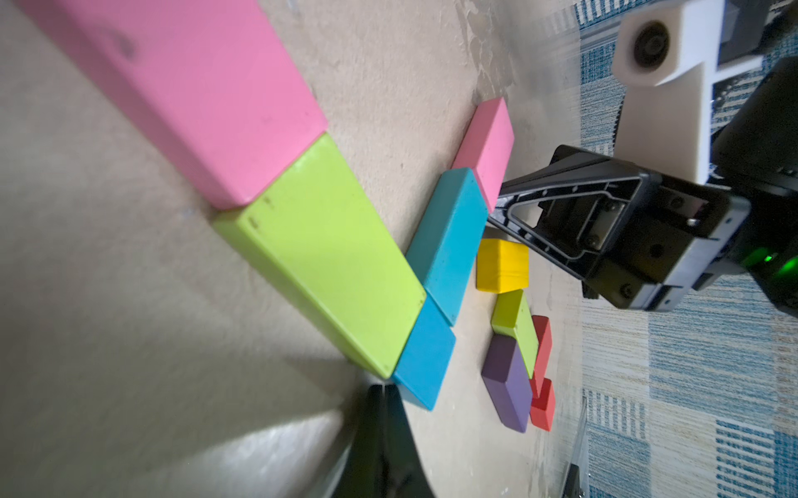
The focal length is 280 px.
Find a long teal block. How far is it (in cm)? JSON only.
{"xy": [444, 246], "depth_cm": 9.5}
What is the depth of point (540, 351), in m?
0.211
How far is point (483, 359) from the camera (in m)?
0.163
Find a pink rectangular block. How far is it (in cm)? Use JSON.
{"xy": [189, 63], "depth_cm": 4.3}
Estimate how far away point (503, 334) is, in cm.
17.1
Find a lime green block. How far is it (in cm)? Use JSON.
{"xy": [311, 235], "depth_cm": 5.9}
